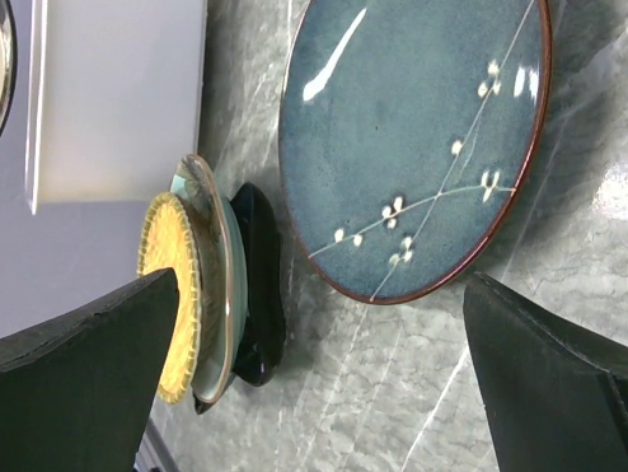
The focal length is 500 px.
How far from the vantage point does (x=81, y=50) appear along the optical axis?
0.46m

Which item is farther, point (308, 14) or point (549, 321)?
point (308, 14)

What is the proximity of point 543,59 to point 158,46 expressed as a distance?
422 mm

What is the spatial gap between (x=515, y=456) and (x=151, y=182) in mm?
477

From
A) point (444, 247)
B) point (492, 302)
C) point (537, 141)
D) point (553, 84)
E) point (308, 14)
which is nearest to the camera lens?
point (492, 302)

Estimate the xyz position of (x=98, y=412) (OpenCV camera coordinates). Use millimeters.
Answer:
(-44, 36, 104)

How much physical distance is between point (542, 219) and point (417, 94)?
97 millimetres

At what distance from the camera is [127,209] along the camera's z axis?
84.2 centimetres

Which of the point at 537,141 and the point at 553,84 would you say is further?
the point at 553,84

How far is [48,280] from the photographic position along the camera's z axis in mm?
801

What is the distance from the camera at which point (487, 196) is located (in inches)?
8.25

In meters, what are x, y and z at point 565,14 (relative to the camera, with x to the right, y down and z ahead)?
(0.105, -0.092, 0.200)

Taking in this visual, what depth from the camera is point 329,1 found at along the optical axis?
310 mm

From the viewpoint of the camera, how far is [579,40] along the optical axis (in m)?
0.20

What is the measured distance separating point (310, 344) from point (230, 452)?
0.661ft

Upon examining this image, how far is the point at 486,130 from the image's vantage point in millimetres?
220

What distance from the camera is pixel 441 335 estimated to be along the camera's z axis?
0.848ft
